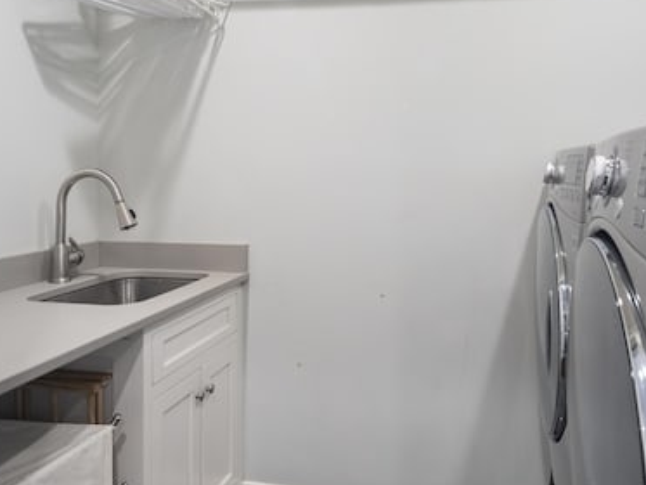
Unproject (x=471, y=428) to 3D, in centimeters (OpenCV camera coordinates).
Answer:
(56, 68, 178)

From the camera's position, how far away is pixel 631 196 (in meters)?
0.51

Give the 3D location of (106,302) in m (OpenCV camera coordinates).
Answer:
(-0.85, 0.23, 1.99)

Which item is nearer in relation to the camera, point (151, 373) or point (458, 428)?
point (151, 373)

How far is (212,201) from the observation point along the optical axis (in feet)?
6.53

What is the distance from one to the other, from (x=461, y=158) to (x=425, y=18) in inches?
21.2

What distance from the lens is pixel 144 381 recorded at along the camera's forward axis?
1.37m

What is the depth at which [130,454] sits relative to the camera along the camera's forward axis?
139cm

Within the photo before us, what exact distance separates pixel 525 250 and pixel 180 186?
1.39m

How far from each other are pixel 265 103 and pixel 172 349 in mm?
979

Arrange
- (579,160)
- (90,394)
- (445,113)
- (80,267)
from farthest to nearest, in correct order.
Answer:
(80,267)
(445,113)
(90,394)
(579,160)

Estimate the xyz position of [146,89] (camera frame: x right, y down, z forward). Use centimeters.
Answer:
(-73, -65, 202)

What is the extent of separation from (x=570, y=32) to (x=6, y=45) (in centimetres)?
196

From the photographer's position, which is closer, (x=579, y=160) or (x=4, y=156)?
(x=579, y=160)

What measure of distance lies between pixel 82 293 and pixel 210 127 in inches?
31.1

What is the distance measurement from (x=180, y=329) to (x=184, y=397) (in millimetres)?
214

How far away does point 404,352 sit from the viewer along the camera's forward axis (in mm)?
1823

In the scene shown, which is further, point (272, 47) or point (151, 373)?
point (272, 47)

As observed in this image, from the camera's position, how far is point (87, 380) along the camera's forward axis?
1359mm

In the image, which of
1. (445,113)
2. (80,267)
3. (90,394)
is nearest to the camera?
(90,394)

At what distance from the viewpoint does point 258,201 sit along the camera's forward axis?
6.35 ft

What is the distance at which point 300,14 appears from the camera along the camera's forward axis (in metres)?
1.80

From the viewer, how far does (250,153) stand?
1.92 metres
